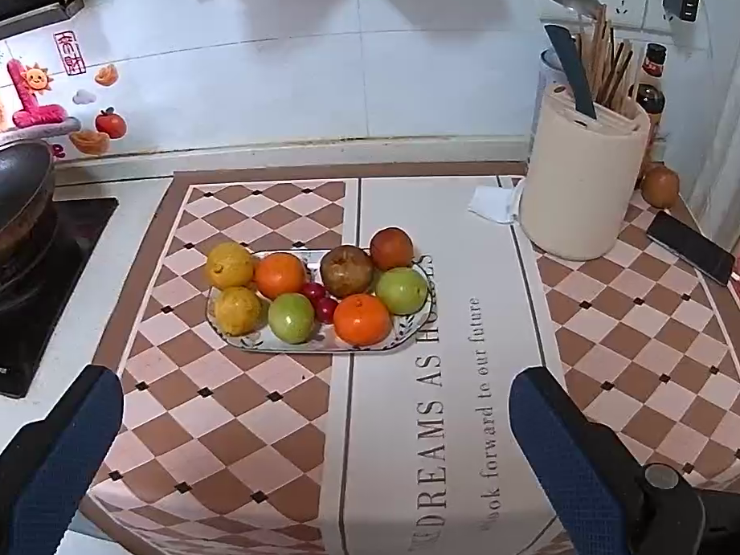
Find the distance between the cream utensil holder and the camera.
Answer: 20.7 in
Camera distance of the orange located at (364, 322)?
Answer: 20.9 in
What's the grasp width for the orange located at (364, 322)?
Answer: 2.5 in
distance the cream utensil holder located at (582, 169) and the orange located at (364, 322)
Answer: 12.5 in
